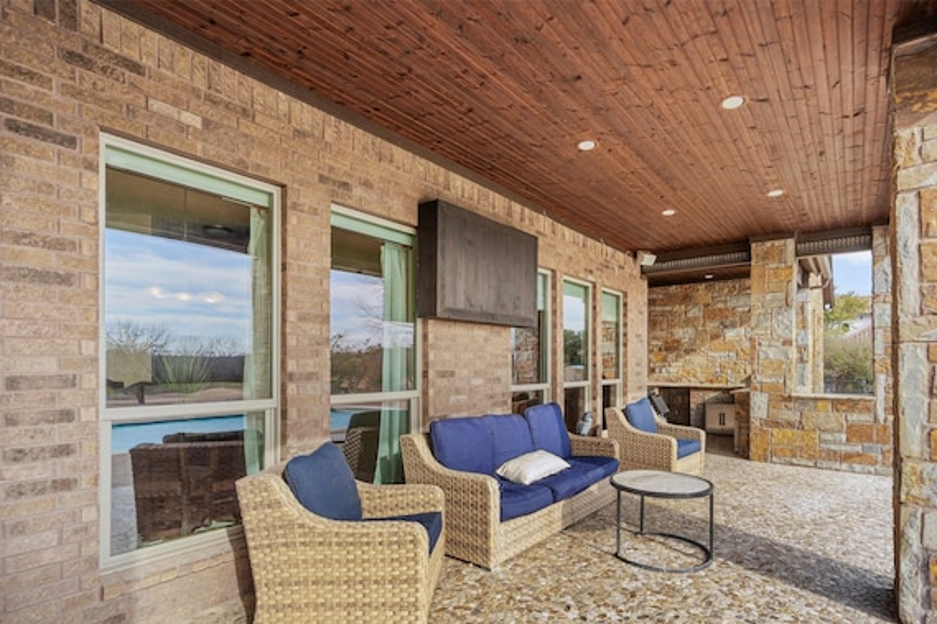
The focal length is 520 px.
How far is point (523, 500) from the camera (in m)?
3.326
